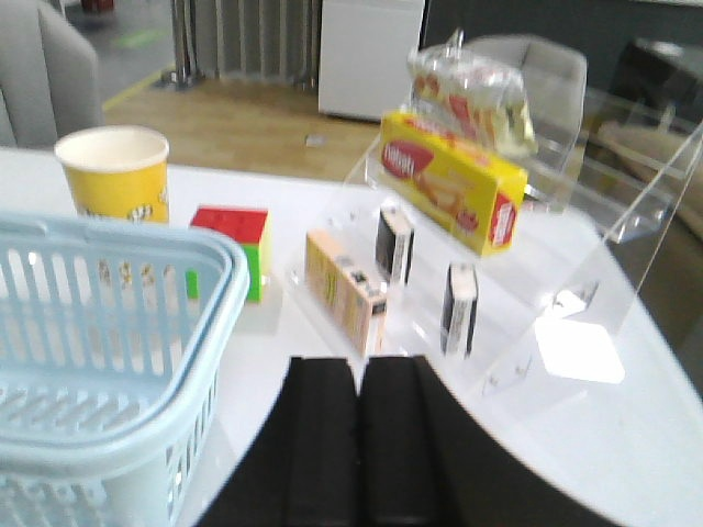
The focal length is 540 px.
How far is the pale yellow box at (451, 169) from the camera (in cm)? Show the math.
True size: about 8.6 cm
Endpoints: (429, 215), (466, 141)
Apparent size = sqrt((466 - 429)^2 + (215 - 141)^2) = 83 px
Distance from the camera = focal length * true size / apparent size = 540 * 8.6 / 83 = 56.0 cm
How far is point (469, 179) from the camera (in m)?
0.508
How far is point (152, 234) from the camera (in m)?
0.448
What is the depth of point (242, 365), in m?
0.583
